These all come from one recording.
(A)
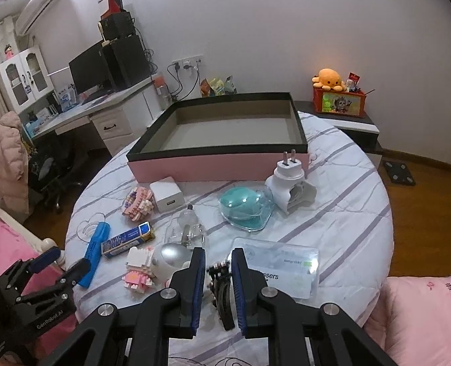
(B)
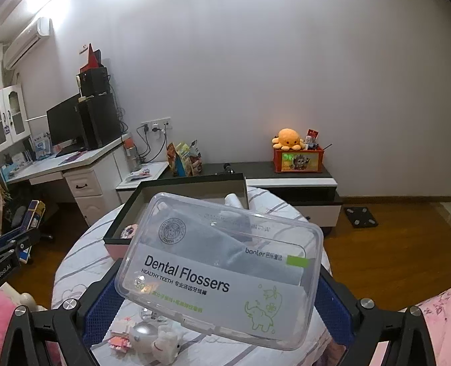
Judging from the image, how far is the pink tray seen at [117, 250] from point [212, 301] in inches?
13.6
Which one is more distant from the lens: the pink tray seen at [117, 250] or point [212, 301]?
pink tray seen at [117, 250]
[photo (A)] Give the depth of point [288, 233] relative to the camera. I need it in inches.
8.8
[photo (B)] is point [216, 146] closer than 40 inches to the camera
no
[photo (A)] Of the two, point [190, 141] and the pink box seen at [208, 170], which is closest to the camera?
pink box seen at [208, 170]
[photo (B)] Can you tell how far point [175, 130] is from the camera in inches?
58.7
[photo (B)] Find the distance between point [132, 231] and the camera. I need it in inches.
15.4
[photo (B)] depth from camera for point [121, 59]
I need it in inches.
48.6
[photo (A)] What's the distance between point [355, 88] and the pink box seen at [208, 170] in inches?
50.6
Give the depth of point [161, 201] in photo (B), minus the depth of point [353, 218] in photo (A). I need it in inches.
-4.7
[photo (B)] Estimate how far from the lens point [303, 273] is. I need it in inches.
3.0
